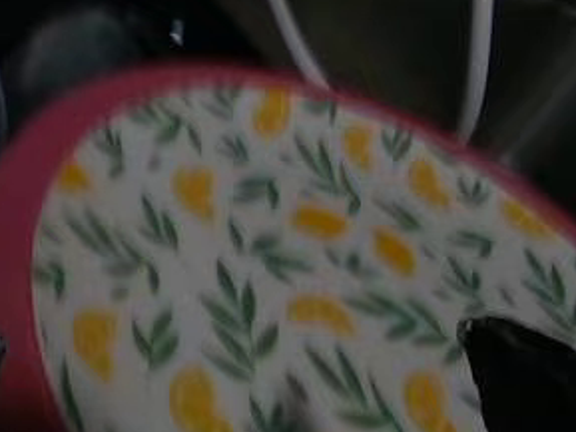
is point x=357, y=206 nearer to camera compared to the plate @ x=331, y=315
no

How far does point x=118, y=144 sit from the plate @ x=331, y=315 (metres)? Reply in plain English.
About 0.070 metres, straight-line.

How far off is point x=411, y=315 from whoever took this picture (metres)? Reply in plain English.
Looks like 0.224 metres.

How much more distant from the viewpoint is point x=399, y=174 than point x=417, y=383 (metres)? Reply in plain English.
Looks like 0.069 metres.

